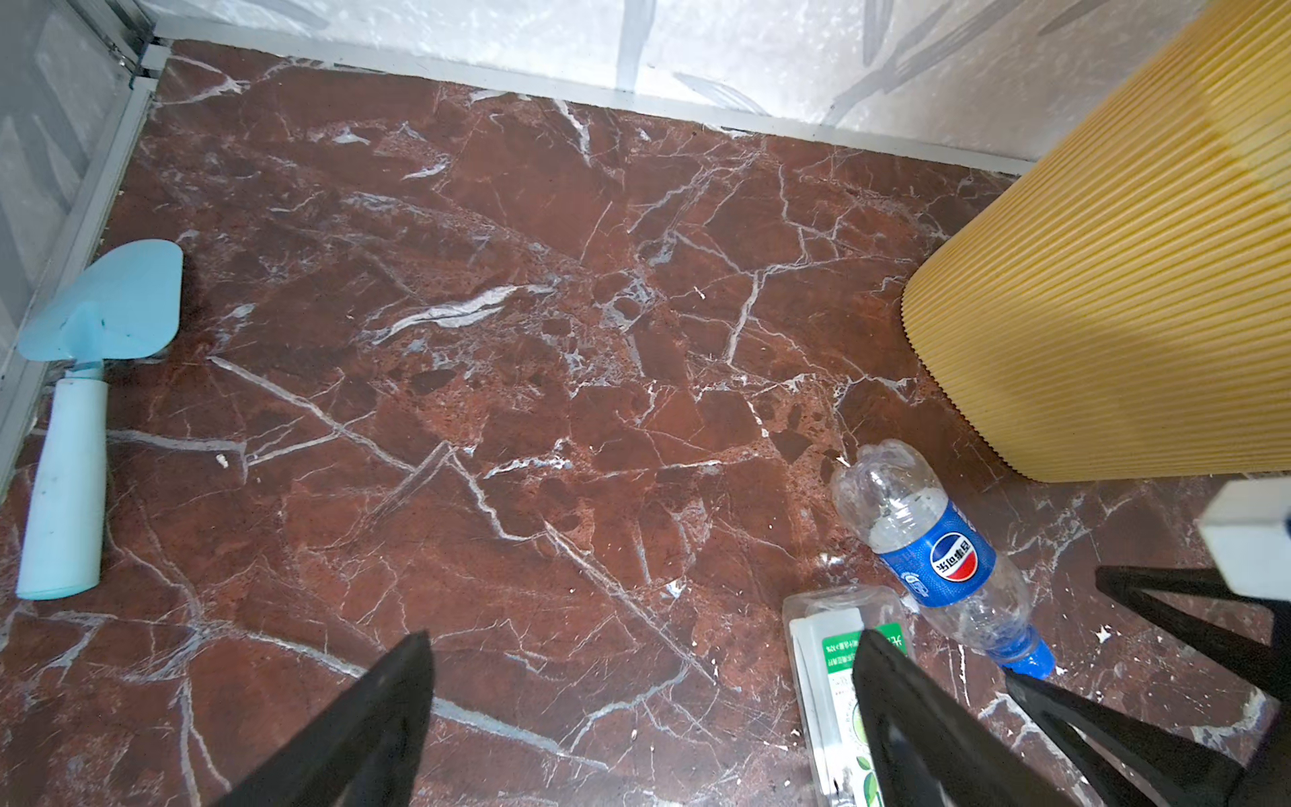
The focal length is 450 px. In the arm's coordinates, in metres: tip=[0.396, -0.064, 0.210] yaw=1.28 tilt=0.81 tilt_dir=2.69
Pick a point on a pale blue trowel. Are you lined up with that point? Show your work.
Pale blue trowel: at (114, 315)
Going straight down, the gripper lands at: (584, 602)
Gap right in the picture ~ -0.270 m
Gap up in the picture ~ 0.146 m
Picture right, in the arm's axes = (cos(yaw), sin(yaw)) = (cos(1.28), sin(1.28)) = (0.287, 0.958)
Picture up, in the arm's axes = (-sin(yaw), cos(yaw)) = (-0.958, 0.287)
Move = gap right * picture right + gap up * picture up = -0.270 * (0.287, 0.958) + 0.146 * (-0.958, 0.287) = (-0.217, -0.217) m
New position = tip + move = (0.396, -0.064) + (-0.217, -0.217) = (0.179, -0.281) m
Distance to move = sqrt((-0.217)**2 + (-0.217)**2) = 0.307 m
Lined up (within 0.02 m)? 0.307 >= 0.02, so no
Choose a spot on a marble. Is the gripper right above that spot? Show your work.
Marble: at (526, 368)
Going straight down, the gripper lands at: (584, 602)
Gap right in the picture ~ -0.046 m
Gap up in the picture ~ 0.142 m
Picture right, in the arm's axes = (cos(yaw), sin(yaw)) = (cos(1.28), sin(1.28)) = (0.287, 0.958)
Picture up, in the arm's axes = (-sin(yaw), cos(yaw)) = (-0.958, 0.287)
Move = gap right * picture right + gap up * picture up = -0.046 * (0.287, 0.958) + 0.142 * (-0.958, 0.287) = (-0.149, -0.003) m
New position = tip + move = (0.396, -0.064) + (-0.149, -0.003) = (0.247, -0.067) m
Distance to move = sqrt((-0.149)**2 + (-0.003)**2) = 0.149 m
Lined up (within 0.02 m)? 0.149 >= 0.02, so no
